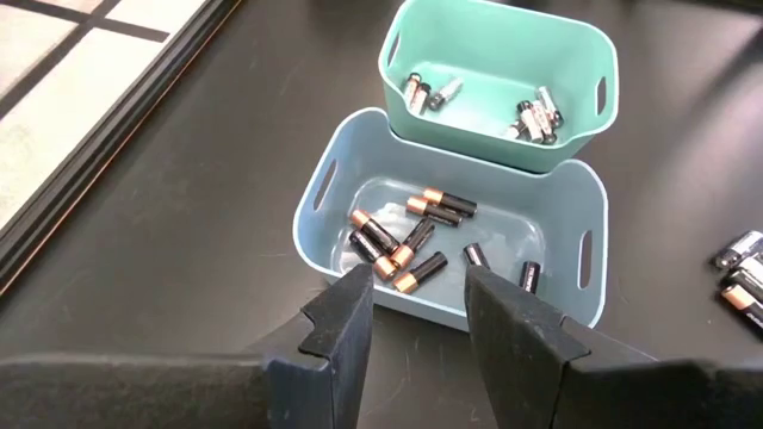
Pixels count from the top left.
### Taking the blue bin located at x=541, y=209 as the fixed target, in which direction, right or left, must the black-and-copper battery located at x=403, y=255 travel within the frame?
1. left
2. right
2

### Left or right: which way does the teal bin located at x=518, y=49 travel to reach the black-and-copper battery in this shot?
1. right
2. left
2

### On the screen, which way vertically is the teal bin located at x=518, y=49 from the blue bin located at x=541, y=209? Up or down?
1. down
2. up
2

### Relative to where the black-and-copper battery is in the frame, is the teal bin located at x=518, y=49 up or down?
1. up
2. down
1

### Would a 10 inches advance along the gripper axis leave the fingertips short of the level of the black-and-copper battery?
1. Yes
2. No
2

